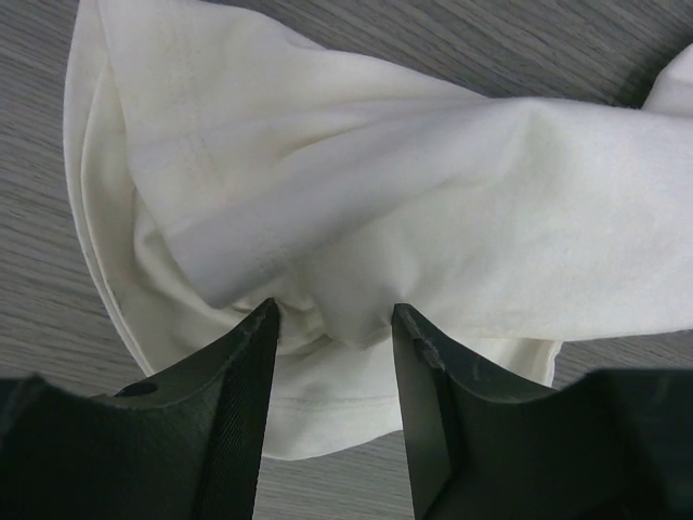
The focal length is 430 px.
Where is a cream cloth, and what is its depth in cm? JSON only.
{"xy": [249, 163], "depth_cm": 13.8}
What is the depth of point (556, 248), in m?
0.143
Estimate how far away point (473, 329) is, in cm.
15.7
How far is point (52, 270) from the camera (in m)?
0.143
